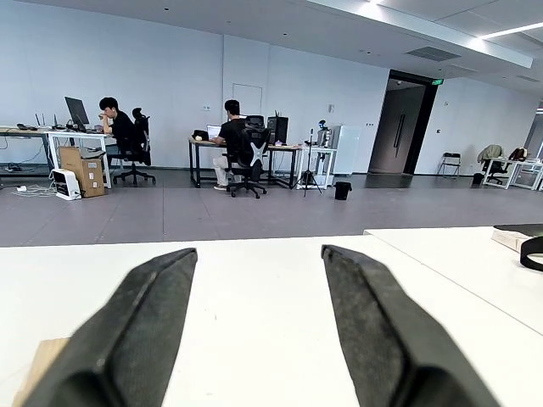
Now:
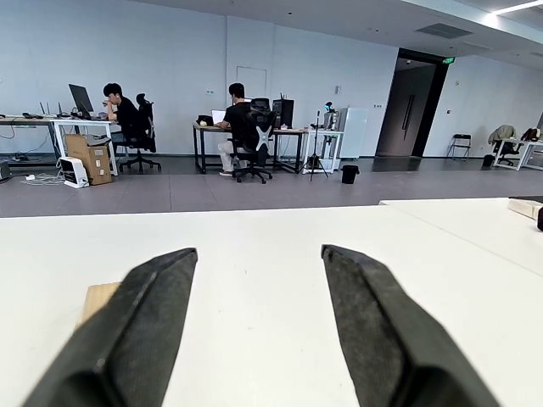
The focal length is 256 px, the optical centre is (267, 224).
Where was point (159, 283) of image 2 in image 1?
on the gripper
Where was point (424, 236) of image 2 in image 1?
[407, 272]
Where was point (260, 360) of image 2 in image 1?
out of view
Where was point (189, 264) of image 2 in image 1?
on the gripper
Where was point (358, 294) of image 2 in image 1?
on the gripper
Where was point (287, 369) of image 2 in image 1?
out of view
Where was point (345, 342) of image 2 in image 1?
on the gripper
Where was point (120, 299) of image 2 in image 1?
on the gripper
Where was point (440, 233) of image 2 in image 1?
[424, 268]
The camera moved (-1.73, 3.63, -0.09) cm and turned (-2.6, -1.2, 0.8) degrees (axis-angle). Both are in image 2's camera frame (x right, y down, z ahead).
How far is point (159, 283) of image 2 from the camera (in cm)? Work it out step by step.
Same point in image 1: it moves with the camera, so can't triangulate
Depth ≈ 7.2 cm
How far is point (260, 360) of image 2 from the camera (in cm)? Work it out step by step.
Same point in image 1: out of view, so can't triangulate
Depth ≈ 19.6 cm
